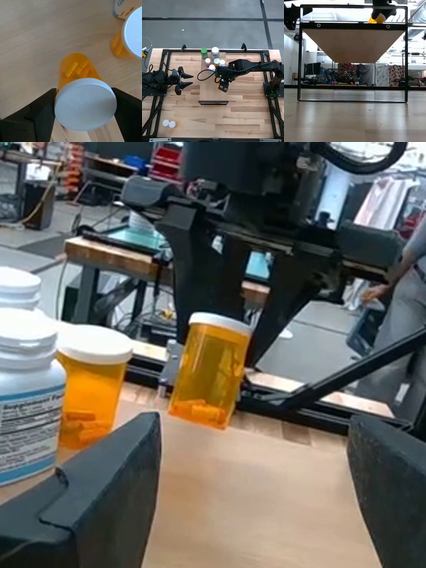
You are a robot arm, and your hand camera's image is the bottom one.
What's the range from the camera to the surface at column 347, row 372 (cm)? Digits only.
68.0
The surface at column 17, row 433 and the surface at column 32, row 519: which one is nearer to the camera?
surface at column 32, row 519
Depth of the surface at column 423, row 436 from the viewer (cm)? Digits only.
70.3
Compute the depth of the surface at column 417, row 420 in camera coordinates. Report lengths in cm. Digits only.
70.8
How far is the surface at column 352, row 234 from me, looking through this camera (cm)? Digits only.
28.7
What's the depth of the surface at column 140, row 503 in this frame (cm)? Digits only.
8.7
